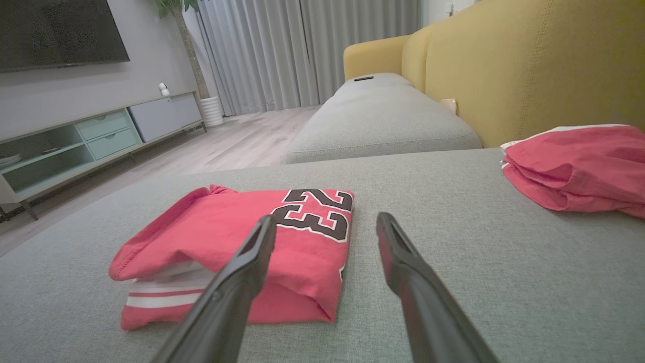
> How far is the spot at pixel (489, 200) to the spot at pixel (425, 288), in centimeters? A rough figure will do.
26
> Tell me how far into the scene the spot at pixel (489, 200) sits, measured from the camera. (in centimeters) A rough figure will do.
27
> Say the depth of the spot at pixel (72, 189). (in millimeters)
1877
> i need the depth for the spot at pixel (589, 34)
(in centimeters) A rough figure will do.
42
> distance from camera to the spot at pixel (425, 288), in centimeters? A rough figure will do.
7
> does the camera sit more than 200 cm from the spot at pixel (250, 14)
Yes
